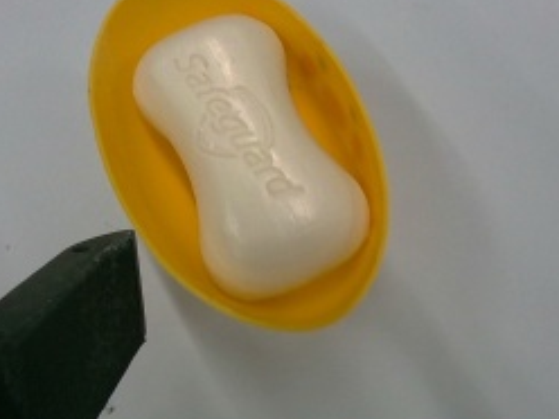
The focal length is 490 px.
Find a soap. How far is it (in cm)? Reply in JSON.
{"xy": [282, 201], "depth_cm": 13.4}
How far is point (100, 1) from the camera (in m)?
0.224
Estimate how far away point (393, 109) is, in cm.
20.4
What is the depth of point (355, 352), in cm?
17.4
